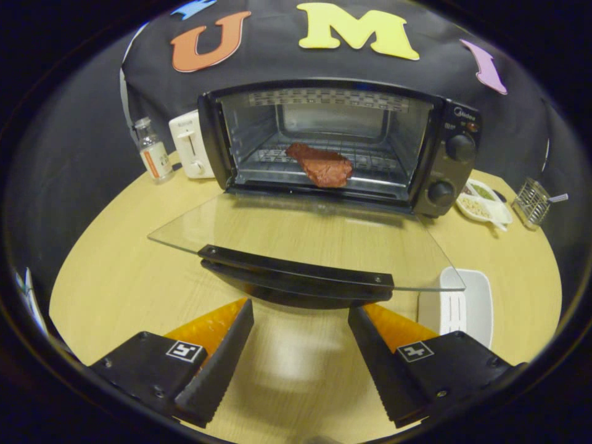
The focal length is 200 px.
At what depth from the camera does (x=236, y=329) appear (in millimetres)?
101

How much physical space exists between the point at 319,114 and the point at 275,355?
46.9 centimetres

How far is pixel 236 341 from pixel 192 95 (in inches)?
28.82

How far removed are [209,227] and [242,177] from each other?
9.8cm

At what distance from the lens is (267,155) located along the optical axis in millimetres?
313

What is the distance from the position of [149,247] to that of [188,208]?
105mm

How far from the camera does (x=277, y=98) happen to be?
0.819 ft

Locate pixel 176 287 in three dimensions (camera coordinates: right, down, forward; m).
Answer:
(-0.141, 0.087, 0.188)

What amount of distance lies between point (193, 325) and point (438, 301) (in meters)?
0.186

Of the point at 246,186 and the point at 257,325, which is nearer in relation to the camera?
the point at 257,325

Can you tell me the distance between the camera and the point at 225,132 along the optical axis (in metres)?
0.229

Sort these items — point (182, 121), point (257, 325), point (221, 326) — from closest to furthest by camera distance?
point (221, 326), point (257, 325), point (182, 121)

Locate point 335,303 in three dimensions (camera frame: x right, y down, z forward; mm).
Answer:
(25, 60, 117)

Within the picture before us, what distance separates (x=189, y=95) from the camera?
446 mm

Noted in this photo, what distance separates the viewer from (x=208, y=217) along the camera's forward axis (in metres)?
0.284

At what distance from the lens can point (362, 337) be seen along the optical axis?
10.0cm

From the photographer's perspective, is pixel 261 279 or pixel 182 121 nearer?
pixel 261 279

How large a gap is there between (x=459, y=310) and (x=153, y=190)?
574 millimetres

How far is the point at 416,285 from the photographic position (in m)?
0.174

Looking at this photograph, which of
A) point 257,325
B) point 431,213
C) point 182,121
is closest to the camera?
point 257,325

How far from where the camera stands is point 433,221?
0.255 m

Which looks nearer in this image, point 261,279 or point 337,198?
point 261,279

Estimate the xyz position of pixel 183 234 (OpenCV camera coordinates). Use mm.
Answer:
(-166, 20, 259)
